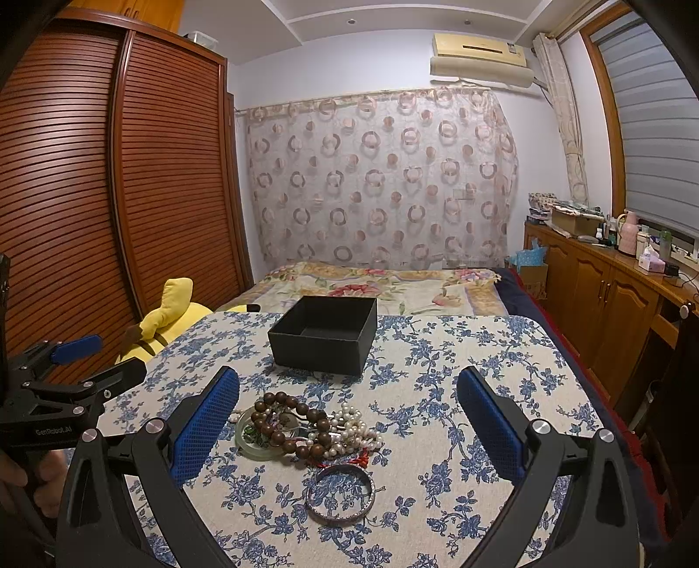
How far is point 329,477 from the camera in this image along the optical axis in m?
0.21

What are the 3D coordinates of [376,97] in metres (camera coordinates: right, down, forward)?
(0.232, -1.590, 1.743)

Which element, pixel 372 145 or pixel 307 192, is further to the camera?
pixel 307 192

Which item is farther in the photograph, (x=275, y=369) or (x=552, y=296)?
(x=552, y=296)

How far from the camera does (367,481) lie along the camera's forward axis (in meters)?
0.20

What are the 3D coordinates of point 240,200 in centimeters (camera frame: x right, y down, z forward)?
(-92.5, -81.1, 208.8)

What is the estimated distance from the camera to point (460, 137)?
1734mm

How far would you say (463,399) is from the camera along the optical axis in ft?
0.33

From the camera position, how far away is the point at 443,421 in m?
0.25

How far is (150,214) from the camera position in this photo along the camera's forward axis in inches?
31.54

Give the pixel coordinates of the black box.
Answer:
[326, 334]

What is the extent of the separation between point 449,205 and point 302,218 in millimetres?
1233

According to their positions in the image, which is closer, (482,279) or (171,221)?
(171,221)

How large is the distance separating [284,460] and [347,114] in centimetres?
229.9

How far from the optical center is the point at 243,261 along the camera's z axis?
152.2 cm

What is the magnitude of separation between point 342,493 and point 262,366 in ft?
0.76

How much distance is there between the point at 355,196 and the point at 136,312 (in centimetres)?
179.5

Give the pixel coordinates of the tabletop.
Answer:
(459, 363)

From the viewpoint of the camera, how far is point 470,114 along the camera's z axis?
1634mm
